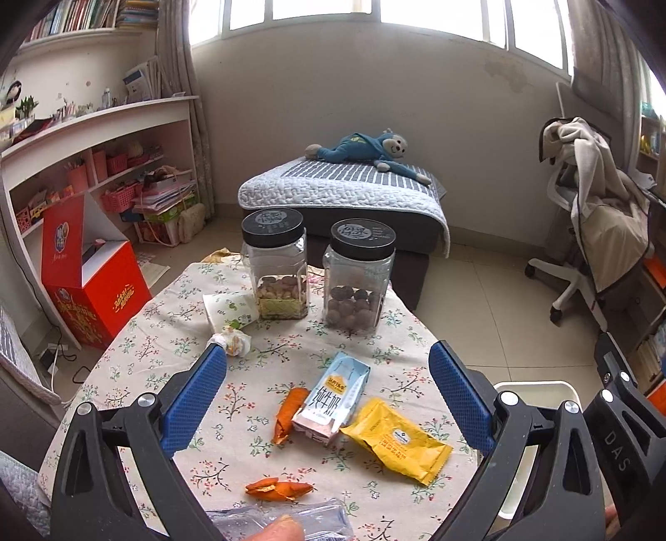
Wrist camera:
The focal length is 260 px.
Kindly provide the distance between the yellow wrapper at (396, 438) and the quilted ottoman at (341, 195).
Somewhere around 0.539 m.
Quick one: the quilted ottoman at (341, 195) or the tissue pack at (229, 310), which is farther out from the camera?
The quilted ottoman is deeper.
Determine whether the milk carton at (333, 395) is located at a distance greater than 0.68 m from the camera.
no
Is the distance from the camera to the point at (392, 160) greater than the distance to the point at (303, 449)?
yes
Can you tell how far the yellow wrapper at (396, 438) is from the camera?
It's 0.257 m away.
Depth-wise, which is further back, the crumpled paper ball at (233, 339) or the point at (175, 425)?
Looks like the crumpled paper ball at (233, 339).
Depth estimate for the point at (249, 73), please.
Its depth is about 0.916 m.
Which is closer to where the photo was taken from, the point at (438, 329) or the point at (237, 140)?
The point at (438, 329), it seems.
